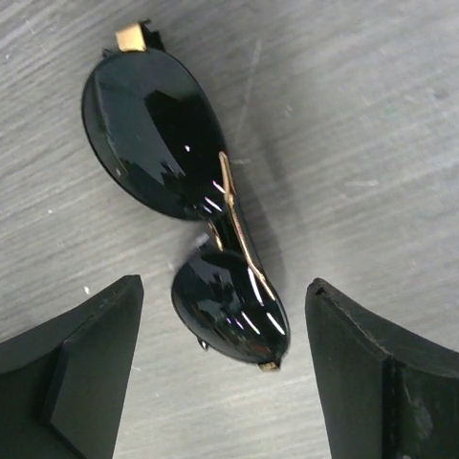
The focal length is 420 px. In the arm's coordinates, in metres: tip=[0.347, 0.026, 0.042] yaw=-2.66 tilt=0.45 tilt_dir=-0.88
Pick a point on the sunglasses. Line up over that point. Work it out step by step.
Sunglasses: pixel (185, 186)
Going straight down, the gripper lands at: (222, 271)
Gap right in the picture ≈ -0.013 m
Gap up in the picture ≈ 0.034 m
Picture right, in the arm's axes = (cos(yaw), sin(yaw)) = (cos(-2.66), sin(-2.66)) = (-0.886, -0.463)
Picture up, in the arm's axes = (-sin(yaw), cos(yaw)) = (0.463, -0.886)
Move = gap right × picture right + gap up × picture up = -0.013 × (-0.886, -0.463) + 0.034 × (0.463, -0.886) = (0.027, -0.024) m
Target = tip + move = (0.347, 0.026) + (0.027, -0.024) = (0.374, 0.002) m
Distance to move = √(0.027² + (-0.024)²) = 0.036 m
Lined up before moving (within 0.02 m)? 0.036 ≥ 0.02, so no
